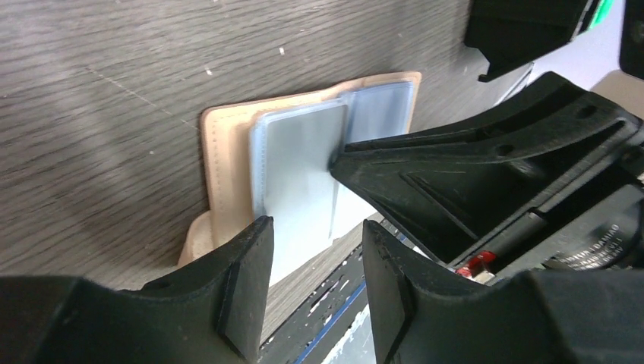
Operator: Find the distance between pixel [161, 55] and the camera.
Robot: It's 9.6 cm away.
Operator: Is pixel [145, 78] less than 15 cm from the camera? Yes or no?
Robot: yes
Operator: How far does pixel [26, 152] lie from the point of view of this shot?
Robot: Close to 8.0 cm.
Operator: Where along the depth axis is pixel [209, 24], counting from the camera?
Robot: Depth: 10.5 cm.
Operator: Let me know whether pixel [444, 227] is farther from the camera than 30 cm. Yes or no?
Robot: no
